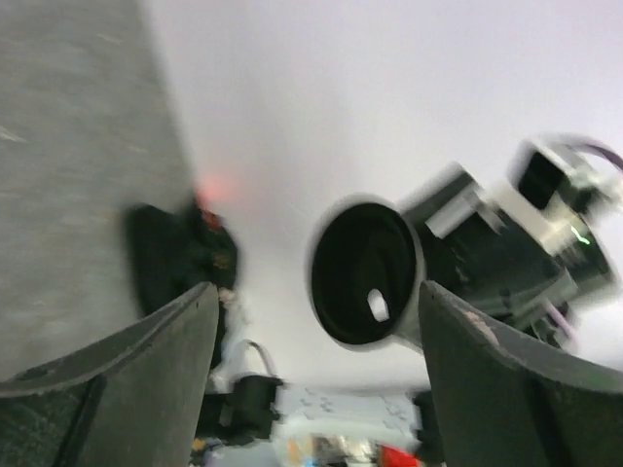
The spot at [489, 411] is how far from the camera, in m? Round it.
0.08 m
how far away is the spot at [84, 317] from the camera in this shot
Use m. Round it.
0.45 m
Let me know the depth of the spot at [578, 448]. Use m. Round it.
0.06 m
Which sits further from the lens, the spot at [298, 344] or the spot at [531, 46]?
the spot at [298, 344]
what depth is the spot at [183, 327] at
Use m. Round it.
0.11 m
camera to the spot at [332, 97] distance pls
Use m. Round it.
0.72 m
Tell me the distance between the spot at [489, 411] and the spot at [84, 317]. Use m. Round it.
0.46 m
